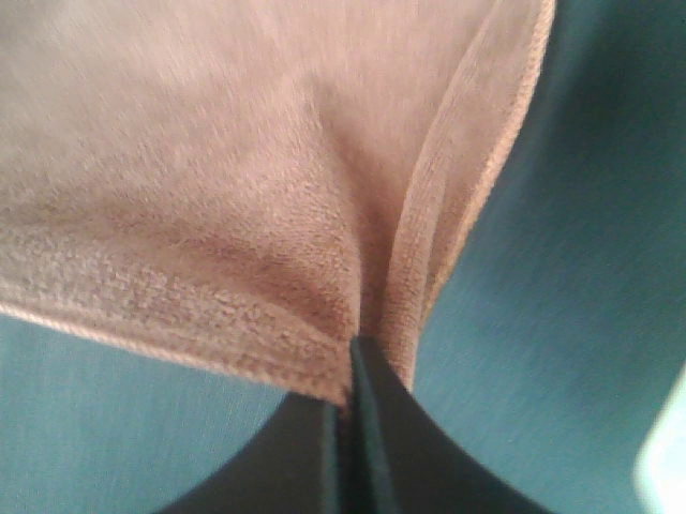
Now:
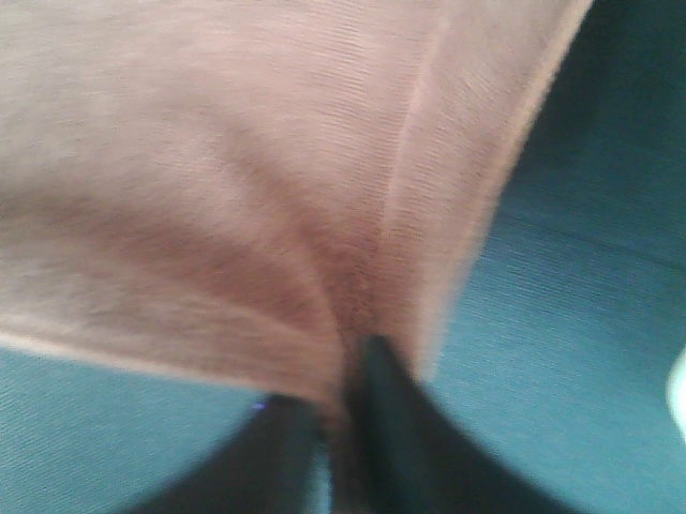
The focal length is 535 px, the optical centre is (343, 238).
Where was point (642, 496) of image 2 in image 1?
out of view
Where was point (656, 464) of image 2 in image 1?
out of view
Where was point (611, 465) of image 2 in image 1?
out of view
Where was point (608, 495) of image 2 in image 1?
out of view
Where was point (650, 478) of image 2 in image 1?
out of view
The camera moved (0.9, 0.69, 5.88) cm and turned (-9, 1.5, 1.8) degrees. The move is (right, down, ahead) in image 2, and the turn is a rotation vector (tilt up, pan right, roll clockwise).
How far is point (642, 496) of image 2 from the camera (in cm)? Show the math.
In image 1: out of view, so can't triangulate
Depth by eye ≈ 23.8 cm
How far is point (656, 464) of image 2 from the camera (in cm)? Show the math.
In image 1: out of view, so can't triangulate
Depth by eye ≈ 23.1 cm
